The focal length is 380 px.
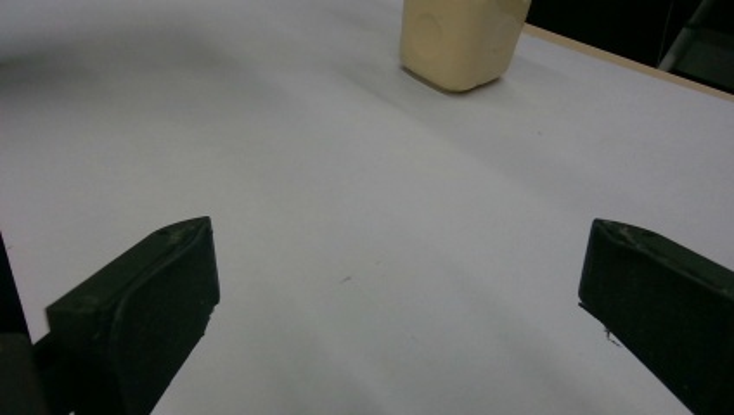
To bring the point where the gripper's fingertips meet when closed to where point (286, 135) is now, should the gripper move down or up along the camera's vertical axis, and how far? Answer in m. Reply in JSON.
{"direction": "up", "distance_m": 0.057}

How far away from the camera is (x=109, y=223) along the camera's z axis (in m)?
0.20

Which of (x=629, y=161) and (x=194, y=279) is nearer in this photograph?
(x=194, y=279)

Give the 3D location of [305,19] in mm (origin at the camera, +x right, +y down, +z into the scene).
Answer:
(-70, -217, 434)

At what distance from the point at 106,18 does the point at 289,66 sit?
0.781 ft

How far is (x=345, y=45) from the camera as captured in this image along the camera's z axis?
0.39 meters

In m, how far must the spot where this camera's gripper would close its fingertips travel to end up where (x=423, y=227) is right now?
0.10

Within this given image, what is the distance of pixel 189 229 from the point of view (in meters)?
0.08

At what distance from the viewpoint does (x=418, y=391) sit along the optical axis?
0.477 ft

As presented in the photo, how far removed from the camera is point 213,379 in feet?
0.47

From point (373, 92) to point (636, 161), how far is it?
0.664 ft

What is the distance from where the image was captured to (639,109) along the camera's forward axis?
0.32 m

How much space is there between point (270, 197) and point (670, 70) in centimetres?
167.9

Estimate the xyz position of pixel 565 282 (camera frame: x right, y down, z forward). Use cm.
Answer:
(9.9, 3.8, 18.6)

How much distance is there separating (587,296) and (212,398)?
0.13 meters

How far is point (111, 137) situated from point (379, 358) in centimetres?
23.3

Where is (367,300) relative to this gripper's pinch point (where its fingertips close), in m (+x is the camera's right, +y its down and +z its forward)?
(-0.008, 0.036, 0.061)

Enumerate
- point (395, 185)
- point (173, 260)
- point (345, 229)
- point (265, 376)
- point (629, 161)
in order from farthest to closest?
1. point (629, 161)
2. point (395, 185)
3. point (345, 229)
4. point (265, 376)
5. point (173, 260)

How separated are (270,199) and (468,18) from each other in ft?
0.64

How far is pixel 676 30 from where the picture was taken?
1.36m

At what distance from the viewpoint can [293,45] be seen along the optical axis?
379 millimetres

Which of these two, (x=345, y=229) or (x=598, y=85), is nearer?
(x=345, y=229)

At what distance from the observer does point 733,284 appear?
6.3 cm

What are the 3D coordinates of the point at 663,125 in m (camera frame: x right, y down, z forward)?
(0.239, -0.066, 0.299)

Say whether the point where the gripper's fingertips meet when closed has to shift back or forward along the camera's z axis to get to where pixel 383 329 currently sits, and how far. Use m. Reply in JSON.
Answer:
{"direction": "forward", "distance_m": 0.051}

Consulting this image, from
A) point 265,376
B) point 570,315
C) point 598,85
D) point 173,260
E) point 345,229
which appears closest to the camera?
point 173,260
